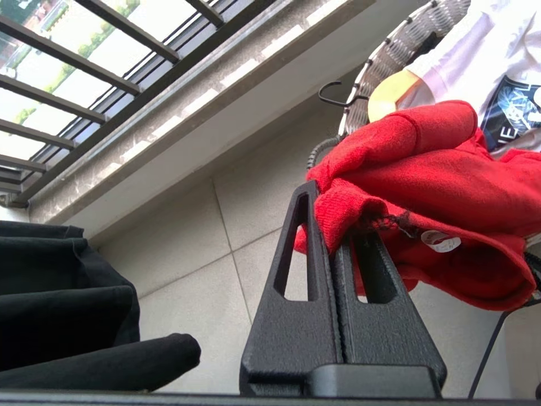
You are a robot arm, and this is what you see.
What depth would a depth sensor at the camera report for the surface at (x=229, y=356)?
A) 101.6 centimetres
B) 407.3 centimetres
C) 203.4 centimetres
A
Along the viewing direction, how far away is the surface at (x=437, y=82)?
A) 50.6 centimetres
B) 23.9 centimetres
A
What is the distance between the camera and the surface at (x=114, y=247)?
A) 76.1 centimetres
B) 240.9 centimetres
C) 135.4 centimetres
C
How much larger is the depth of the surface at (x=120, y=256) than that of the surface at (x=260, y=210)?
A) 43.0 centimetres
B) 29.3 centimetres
B
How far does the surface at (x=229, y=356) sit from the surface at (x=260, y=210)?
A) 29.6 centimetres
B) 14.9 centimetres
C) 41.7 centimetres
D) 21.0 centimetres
C
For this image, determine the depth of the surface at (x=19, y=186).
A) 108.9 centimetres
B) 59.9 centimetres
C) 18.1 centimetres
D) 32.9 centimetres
A
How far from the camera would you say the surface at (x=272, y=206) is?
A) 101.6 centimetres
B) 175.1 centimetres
A
